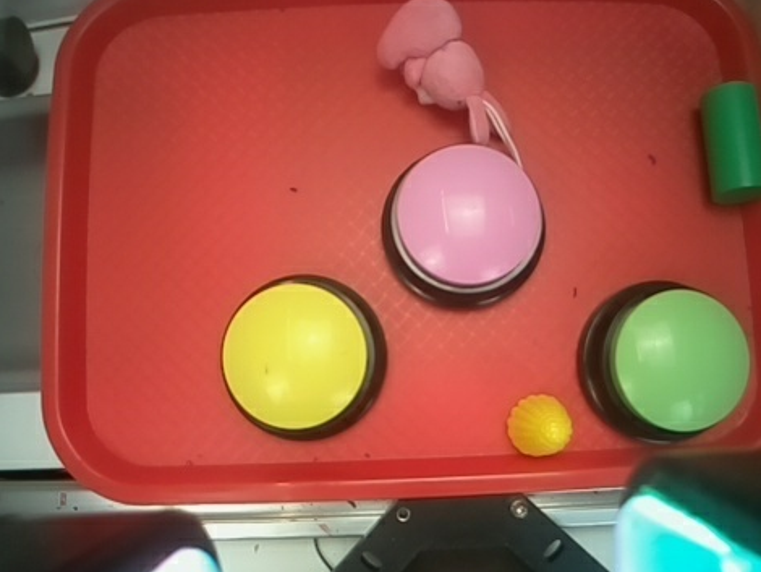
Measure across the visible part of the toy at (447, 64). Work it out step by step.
True size ≈ 7.9 cm
Opposite edges: (396, 15), (508, 123)
Apparent size = √((508 - 396)² + (123 - 15)²) = 156 px
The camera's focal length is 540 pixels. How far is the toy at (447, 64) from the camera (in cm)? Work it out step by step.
Depth = focal length · true size / apparent size = 540 · 7.9 / 156 = 27.3 cm
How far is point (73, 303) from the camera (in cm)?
28.3
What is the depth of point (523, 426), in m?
0.275
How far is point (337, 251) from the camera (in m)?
0.294
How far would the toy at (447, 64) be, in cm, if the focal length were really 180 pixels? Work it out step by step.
Depth = focal length · true size / apparent size = 180 · 7.9 / 156 = 9.1 cm
